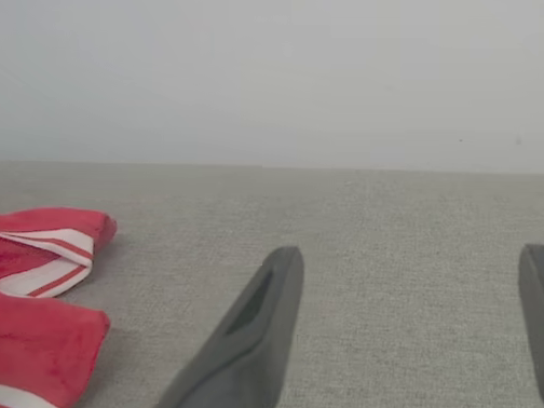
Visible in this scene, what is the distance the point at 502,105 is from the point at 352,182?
0.25m

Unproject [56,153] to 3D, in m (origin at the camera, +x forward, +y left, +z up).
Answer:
(0.710, 0.249, 0.061)

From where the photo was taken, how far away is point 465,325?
284 millimetres

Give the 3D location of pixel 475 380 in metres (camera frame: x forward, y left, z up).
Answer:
(0.255, -0.099, -0.088)

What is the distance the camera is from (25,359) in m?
0.26

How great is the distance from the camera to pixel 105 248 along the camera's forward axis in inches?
15.25

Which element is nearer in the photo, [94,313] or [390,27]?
[94,313]

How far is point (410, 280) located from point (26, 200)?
12.28 inches

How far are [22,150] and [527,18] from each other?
0.60 meters

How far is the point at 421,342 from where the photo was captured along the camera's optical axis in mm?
280

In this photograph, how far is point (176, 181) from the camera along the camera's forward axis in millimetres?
462

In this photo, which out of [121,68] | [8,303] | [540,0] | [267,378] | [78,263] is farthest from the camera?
[121,68]

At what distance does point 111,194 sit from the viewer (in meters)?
0.45

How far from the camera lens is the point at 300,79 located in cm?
59.7

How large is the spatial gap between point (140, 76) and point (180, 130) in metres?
0.07

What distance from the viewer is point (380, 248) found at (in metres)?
0.35

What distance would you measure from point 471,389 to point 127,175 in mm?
334

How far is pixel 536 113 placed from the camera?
557 mm

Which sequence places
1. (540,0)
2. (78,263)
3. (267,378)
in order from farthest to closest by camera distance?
(540,0) → (78,263) → (267,378)

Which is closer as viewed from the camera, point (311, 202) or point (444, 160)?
point (311, 202)

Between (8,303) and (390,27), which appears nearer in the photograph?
(8,303)

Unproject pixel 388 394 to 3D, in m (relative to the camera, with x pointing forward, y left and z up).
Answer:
(0.258, -0.056, -0.092)

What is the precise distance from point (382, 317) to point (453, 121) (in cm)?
35.7
